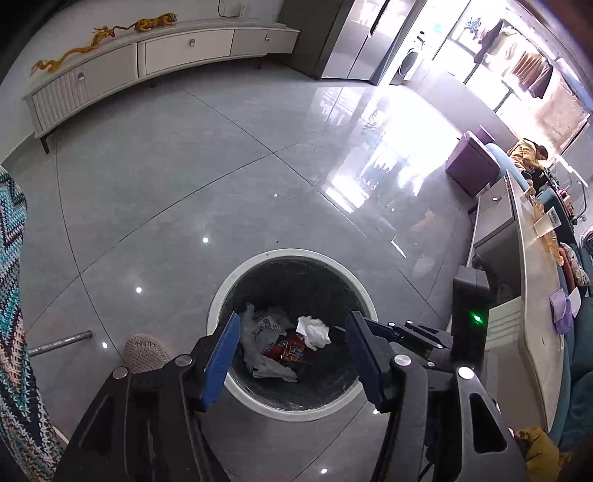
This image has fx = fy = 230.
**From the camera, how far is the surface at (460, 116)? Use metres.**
Roughly 2.20 meters from the viewpoint.

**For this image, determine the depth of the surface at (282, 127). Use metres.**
The surface at (282, 127) sits about 0.92 meters away.

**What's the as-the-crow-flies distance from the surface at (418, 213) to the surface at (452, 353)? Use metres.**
Just about 0.95 meters.

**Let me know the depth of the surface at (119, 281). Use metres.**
The surface at (119, 281) sits about 0.47 meters away.

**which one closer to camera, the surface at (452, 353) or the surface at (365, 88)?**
Should be the surface at (452, 353).

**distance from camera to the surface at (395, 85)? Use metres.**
About 2.22 meters from the camera.

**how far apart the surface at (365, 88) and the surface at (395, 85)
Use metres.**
It's about 1.21 meters.

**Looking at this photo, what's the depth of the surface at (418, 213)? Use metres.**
0.91 meters from the camera.

